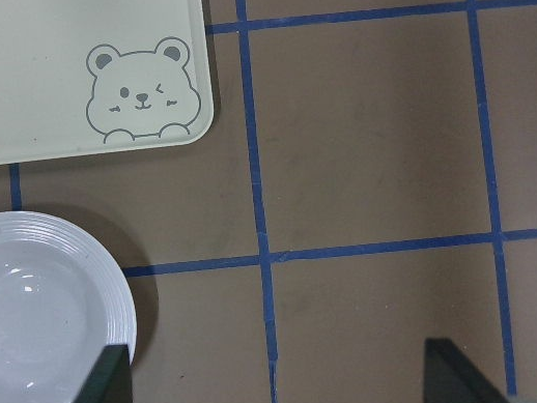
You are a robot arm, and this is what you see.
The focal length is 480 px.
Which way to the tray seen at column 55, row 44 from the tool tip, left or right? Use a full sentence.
Measured against the claw, the tray seen at column 55, row 44 lies left.
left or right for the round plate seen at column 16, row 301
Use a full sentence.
With respect to the fingers, the round plate seen at column 16, row 301 is located on the left.
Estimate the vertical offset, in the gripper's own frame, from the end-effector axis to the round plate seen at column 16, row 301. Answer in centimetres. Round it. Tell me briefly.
The gripper should go 10 cm down.
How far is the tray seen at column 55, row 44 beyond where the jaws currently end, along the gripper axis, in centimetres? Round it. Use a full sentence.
Along where the gripper points, the separation between its tips and the tray seen at column 55, row 44 is 35 cm.
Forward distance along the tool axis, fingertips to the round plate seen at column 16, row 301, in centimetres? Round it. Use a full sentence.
In the gripper's forward direction, the gap from the tips to the round plate seen at column 16, row 301 measures 31 cm.
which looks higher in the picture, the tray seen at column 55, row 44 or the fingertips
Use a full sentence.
The tray seen at column 55, row 44 is higher in the picture.
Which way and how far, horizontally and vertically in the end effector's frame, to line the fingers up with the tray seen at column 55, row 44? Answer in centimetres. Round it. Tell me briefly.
Move the gripper 20 cm left and 16 cm up.
